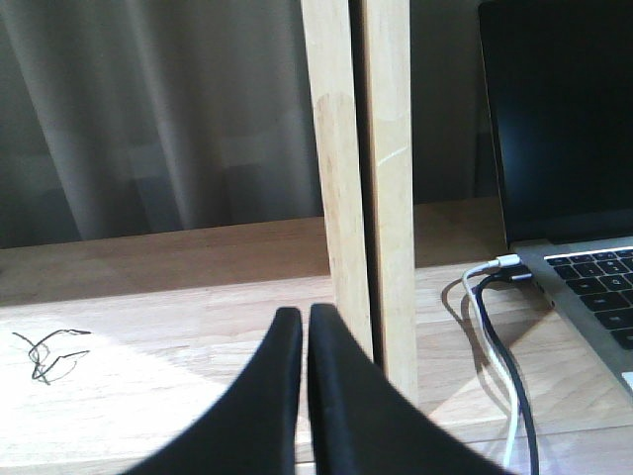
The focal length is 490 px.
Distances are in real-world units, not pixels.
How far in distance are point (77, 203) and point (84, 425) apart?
35.5cm

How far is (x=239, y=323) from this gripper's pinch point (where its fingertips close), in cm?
29.3

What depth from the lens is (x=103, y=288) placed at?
1.567ft

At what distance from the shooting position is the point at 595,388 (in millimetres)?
303

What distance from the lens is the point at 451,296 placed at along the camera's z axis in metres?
0.402

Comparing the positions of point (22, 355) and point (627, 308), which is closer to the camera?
point (627, 308)

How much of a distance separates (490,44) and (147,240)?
1.334 feet

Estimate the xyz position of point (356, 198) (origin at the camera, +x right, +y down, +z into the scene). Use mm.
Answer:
(25, -9, 227)

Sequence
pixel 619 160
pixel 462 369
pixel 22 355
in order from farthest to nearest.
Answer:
pixel 619 160
pixel 22 355
pixel 462 369

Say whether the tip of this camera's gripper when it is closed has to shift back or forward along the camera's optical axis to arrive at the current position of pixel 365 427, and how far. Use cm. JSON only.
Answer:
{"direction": "back", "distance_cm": 5.2}

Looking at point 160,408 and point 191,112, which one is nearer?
point 160,408

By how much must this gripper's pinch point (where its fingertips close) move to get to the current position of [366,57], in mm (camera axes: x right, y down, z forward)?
(26, -96, 84)

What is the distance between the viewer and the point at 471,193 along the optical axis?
615 mm

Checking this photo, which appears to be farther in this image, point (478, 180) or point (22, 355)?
point (478, 180)

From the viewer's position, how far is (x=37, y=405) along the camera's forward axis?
13.62 inches

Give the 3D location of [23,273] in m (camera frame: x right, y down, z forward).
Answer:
(-0.296, 0.060, 0.525)

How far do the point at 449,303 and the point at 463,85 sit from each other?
0.286m

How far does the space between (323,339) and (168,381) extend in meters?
0.288

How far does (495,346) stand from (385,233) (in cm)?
15.6

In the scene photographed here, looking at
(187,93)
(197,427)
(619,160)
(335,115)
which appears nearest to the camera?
(197,427)

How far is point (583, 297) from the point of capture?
362 mm

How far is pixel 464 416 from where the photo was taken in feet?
0.981

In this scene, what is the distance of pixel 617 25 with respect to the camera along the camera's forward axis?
17.00 inches

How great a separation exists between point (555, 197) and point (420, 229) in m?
0.128

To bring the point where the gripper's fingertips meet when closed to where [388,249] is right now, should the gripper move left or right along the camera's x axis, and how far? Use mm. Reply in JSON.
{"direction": "right", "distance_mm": 42}

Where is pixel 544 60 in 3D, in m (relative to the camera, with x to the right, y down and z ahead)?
(0.212, -0.137, 0.435)

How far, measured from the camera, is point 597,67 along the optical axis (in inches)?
17.05
